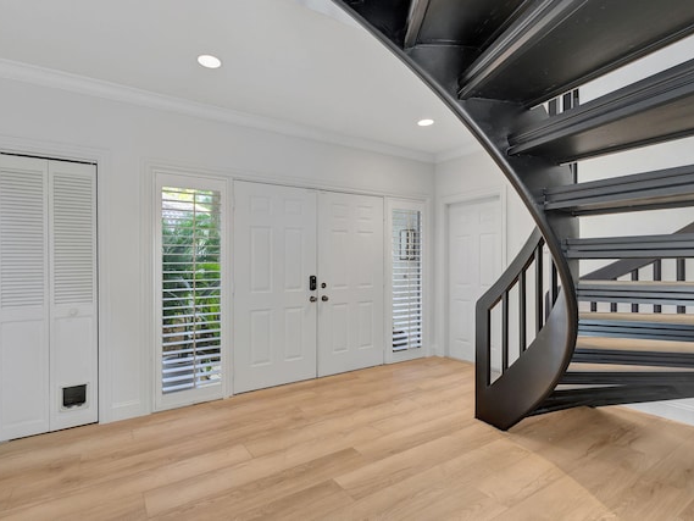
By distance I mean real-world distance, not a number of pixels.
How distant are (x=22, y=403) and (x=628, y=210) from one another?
350cm

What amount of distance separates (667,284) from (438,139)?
2.91m

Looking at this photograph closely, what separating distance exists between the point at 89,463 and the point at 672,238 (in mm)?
2944

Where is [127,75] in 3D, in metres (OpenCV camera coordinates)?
(-1.54, -1.30, 2.47)

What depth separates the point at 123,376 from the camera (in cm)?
268

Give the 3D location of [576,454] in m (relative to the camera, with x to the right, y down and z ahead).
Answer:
(1.38, 1.17, 2.22)

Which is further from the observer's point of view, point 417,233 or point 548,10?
point 417,233

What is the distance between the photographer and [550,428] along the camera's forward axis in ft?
8.40

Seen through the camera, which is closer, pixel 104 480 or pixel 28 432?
pixel 104 480

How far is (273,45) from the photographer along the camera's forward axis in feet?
7.18

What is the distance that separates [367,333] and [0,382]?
3.02m

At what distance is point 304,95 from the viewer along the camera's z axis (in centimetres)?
285

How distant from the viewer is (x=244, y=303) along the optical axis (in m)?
3.22

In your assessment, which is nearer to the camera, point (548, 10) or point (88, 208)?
point (548, 10)

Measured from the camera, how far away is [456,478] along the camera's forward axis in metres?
1.97

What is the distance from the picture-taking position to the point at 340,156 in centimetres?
378

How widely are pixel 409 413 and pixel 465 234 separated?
2307mm

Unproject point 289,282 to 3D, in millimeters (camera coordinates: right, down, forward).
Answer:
(-559, 212, 3470)

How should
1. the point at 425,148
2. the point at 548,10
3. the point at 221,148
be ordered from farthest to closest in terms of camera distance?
the point at 425,148, the point at 221,148, the point at 548,10

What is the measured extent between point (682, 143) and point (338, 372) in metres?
3.34

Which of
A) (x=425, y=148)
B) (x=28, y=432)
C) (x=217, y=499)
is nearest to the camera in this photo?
(x=217, y=499)

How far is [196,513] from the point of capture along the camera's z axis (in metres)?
1.68

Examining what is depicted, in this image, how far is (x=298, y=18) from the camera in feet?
6.40
